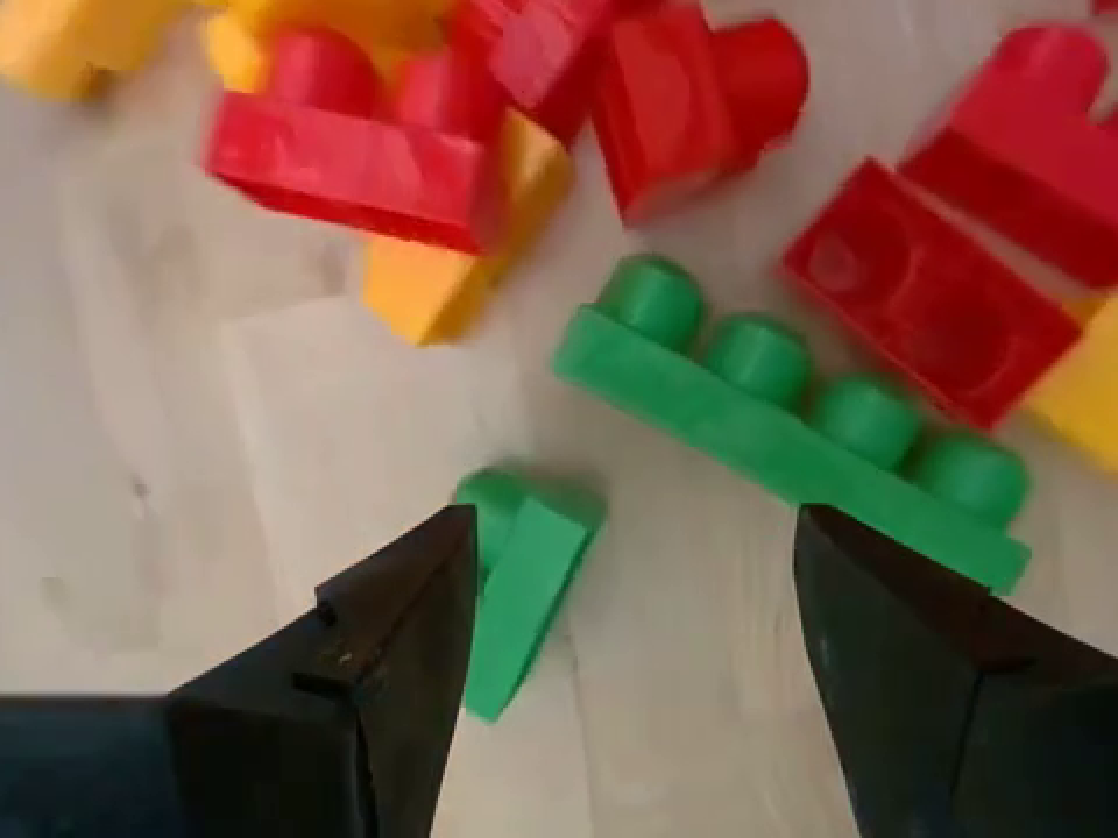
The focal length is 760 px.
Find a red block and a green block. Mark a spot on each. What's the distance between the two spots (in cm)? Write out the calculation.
Red block: pixel (1091, 187), depth ≈ 16.4 cm
Green block: pixel (937, 487), depth ≈ 17.8 cm
Difference in the image plane ≈ 7.2 cm
Depth difference = 17.8 - 16.4 = 1.4 cm
Straight-line distance = √(difference in the image plane² + depth difference²) = √(7.2² + 1.4²) = 7.3 cm
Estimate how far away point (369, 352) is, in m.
0.227
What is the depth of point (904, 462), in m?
0.187
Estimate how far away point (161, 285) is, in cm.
23.3
